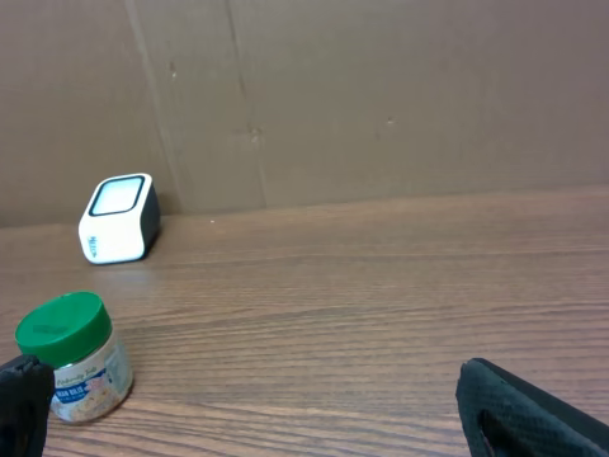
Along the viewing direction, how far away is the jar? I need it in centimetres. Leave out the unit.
29.9
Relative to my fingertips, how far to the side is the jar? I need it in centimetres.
14.5 to the left
